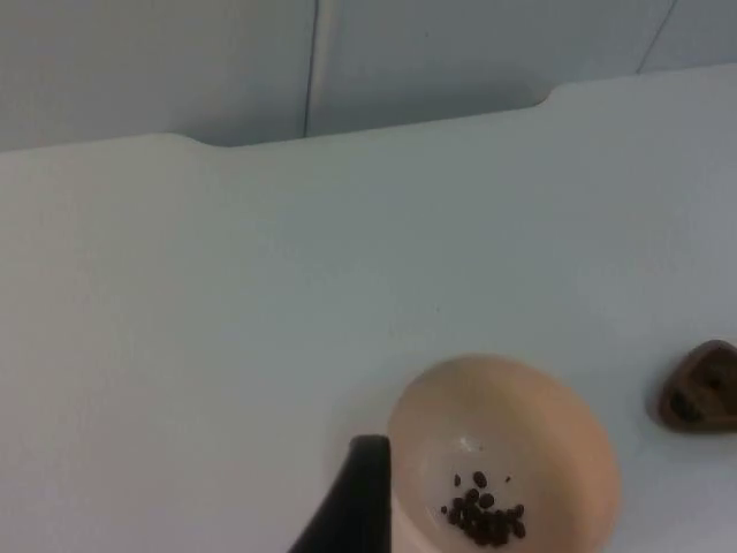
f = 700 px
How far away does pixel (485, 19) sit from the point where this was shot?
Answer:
Approximately 26.7 in
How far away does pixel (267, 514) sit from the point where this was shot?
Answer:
Approximately 17.8 in
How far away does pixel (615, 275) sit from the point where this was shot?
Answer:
Approximately 25.2 in
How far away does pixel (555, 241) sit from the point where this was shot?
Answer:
Approximately 25.7 in
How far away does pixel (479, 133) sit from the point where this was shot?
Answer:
Approximately 29.0 in
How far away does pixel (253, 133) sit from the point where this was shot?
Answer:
Approximately 27.0 in
